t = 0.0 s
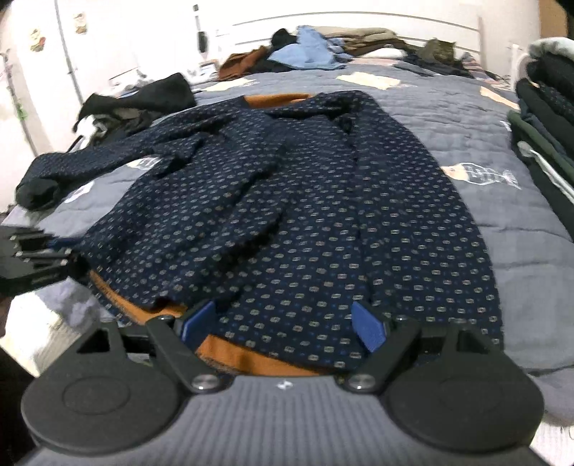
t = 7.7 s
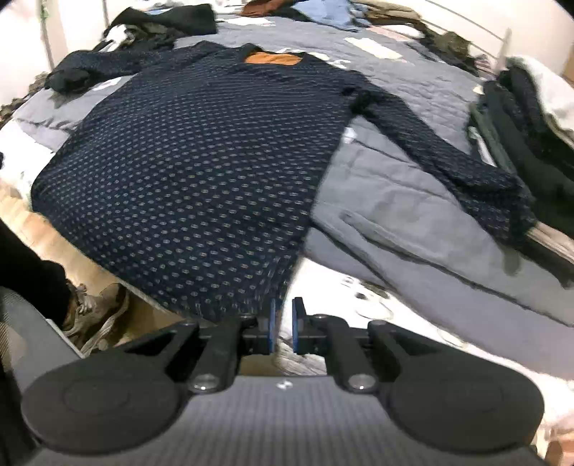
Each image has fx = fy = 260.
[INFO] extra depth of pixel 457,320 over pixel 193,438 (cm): 22.0
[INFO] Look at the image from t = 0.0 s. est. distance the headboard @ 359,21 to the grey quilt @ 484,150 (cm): 153.4
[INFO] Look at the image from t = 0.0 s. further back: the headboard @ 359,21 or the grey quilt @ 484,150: headboard
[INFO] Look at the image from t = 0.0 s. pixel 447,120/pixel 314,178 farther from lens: pixel 447,120
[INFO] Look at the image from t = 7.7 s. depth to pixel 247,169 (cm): 31.9
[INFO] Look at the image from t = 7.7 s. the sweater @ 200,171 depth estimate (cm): 31.0
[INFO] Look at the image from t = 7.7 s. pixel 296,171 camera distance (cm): 32.7
